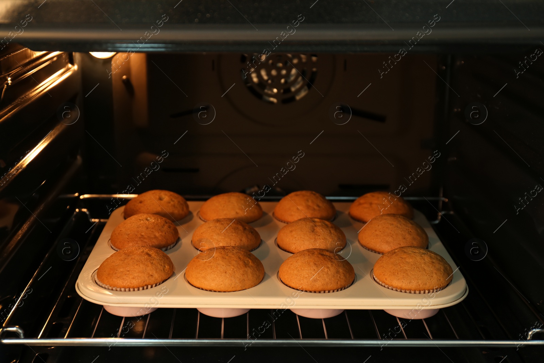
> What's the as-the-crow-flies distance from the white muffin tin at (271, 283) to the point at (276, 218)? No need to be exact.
That's roughly 148 mm.
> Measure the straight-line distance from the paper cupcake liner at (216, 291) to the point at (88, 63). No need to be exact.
That's roughly 308 mm.
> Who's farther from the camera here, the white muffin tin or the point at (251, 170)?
The point at (251, 170).
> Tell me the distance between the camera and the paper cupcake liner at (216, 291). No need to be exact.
724 mm or so.
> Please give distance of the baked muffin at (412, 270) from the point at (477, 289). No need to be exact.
Straight line: 98 mm.
